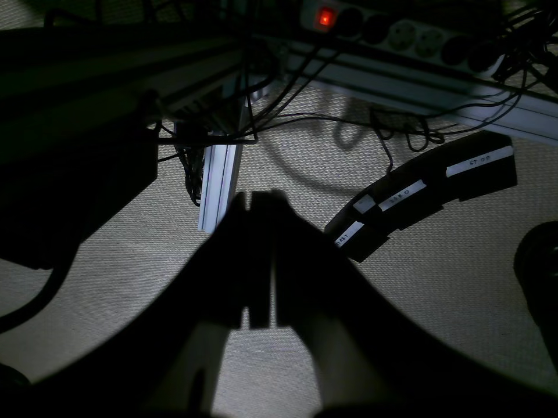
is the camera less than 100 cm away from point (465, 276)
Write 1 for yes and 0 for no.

1

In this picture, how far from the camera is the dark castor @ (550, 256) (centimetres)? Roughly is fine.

69 cm

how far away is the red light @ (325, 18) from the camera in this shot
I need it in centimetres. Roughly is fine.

54 cm

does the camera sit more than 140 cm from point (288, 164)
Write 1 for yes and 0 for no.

0

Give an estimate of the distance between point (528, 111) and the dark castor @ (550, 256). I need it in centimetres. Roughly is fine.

33 cm

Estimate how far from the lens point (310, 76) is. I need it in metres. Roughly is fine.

0.60 m

